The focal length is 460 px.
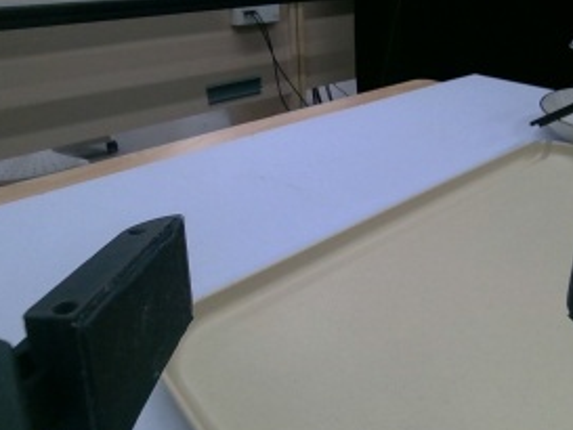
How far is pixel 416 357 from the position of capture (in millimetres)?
207

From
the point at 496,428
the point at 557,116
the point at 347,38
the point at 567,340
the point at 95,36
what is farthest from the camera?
the point at 347,38

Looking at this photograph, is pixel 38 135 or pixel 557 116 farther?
pixel 38 135

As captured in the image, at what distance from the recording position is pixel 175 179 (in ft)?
1.326

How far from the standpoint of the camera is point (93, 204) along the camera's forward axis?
37.3cm

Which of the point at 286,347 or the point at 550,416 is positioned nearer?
the point at 550,416

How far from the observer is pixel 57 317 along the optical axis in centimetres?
6.4

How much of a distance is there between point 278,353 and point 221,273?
77mm

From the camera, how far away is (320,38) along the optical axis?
5.366 feet

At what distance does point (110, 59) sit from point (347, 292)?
129.6 centimetres

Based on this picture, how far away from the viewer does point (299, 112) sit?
0.606 metres

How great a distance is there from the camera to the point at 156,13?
1096mm

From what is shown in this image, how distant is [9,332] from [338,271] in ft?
0.582

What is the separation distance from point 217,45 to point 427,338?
4.636 ft

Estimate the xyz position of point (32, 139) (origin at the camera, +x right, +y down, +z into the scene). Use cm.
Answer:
(-70.2, -21.1, 133.2)

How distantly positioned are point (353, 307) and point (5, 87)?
131.0cm

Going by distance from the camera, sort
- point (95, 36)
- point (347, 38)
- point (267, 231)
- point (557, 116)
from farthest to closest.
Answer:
1. point (347, 38)
2. point (95, 36)
3. point (557, 116)
4. point (267, 231)

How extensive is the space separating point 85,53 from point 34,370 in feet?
4.621

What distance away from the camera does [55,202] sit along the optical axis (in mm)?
380

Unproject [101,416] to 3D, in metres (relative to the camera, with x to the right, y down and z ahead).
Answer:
(-0.026, 0.029, 0.068)

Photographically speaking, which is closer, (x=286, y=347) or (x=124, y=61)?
(x=286, y=347)

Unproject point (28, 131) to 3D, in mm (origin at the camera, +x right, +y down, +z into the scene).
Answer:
(-705, -232, 1317)

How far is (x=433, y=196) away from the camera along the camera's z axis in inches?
13.00
